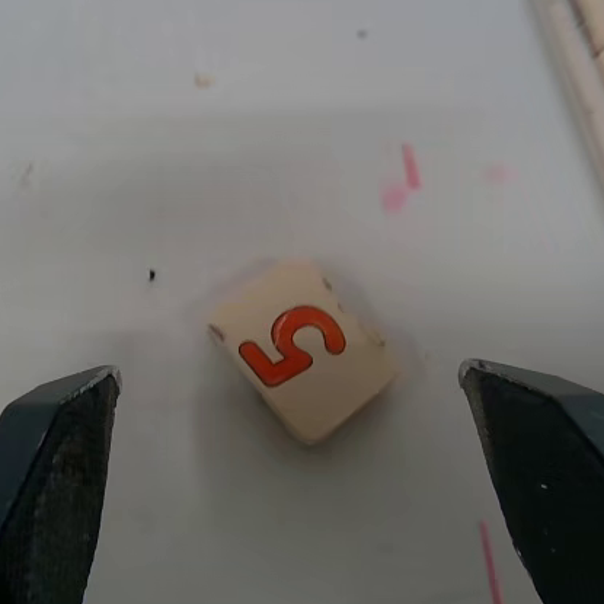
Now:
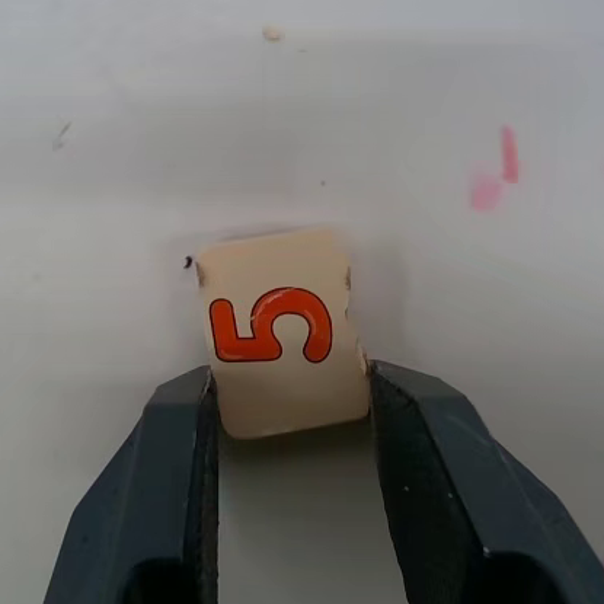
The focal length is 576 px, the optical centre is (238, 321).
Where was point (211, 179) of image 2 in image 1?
[165, 204]
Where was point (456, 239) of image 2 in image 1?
[376, 237]
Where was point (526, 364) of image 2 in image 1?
[445, 331]
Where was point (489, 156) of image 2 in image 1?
[395, 169]
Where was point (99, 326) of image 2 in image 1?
[79, 337]
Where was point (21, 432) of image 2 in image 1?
hidden
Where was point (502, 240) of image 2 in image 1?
[414, 235]
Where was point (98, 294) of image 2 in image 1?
[75, 309]
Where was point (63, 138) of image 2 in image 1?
[28, 179]
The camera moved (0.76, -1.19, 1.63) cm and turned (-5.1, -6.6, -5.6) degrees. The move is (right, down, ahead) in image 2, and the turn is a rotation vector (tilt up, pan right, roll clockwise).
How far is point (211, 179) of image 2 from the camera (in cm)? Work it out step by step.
Match in image 1: (165, 204)
Lens distortion: small
Corrected for the turn = (165, 204) rotated by (5.1, 6.6, 5.6) degrees = (245, 147)
Parallax in x = 245 - 211 = 34 px
Pixels from centre = 245 - 238 = 7 px
Depth = (focal length * move right - pixels from centre * move ahead) / parallax = (576 * 0.76 - 7 * 1.63) / 34 = (437.76 - 11.41) / 34 = 426.35 / 34 = 12.5 cm
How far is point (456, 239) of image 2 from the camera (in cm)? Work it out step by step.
Match in image 1: (376, 237)
Lens distortion: small
Corrected for the turn = (376, 237) rotated by (5.1, 6.6, 5.6) degrees = (462, 198)
Parallax in y = 198 - 239 = -41 px
Pixels from centre = 198 - 321 = -123 px
Depth = (focal length * move down - pixels from centre * move ahead) / parallax = (576 * (-1.19) - (-123) * 1.63) / (-41) = (-685.44 - (-200.49)) / (-41) = -484.95 / (-41) = 11.8 cm
